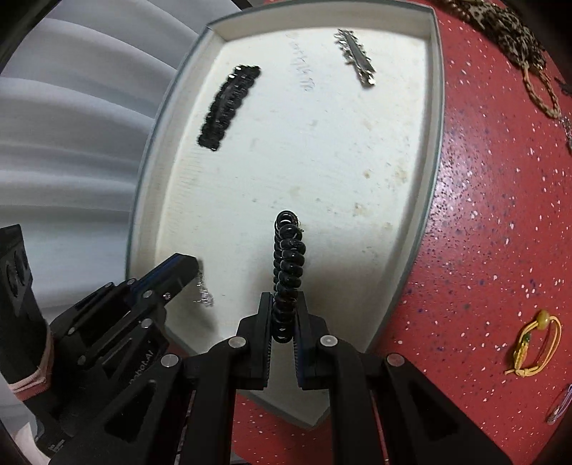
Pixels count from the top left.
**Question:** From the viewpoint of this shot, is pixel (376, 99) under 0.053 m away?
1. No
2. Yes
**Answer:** 1

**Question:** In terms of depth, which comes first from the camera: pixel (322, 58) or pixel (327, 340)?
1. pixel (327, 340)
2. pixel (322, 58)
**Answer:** 1

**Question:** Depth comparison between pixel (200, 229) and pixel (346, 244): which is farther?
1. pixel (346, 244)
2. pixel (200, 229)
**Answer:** 2

